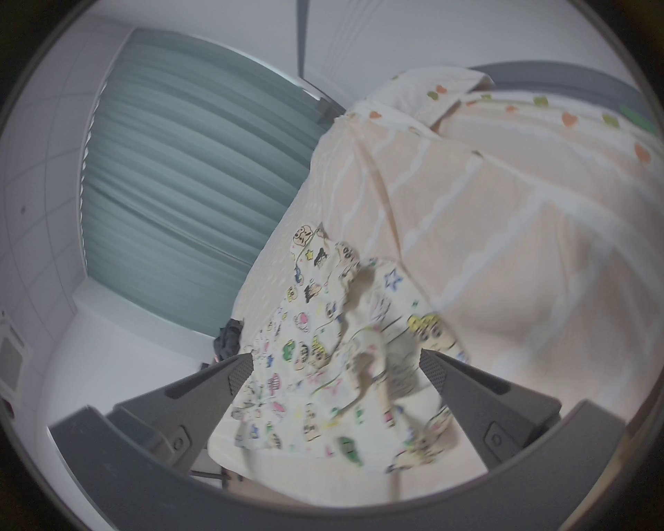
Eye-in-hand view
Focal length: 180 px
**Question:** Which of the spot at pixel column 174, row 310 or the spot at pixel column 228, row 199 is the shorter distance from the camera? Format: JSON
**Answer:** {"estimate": "spot at pixel column 228, row 199"}

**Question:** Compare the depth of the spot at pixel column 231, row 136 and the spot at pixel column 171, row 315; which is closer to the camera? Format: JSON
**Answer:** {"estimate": "spot at pixel column 231, row 136"}

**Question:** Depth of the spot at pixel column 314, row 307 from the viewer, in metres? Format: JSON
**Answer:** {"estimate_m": 0.32}

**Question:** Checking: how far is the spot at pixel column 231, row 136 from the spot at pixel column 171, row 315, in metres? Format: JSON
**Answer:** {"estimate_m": 2.47}

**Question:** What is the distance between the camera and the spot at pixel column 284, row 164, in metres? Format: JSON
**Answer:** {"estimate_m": 1.39}

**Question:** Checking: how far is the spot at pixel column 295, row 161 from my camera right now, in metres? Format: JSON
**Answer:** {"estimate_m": 1.40}

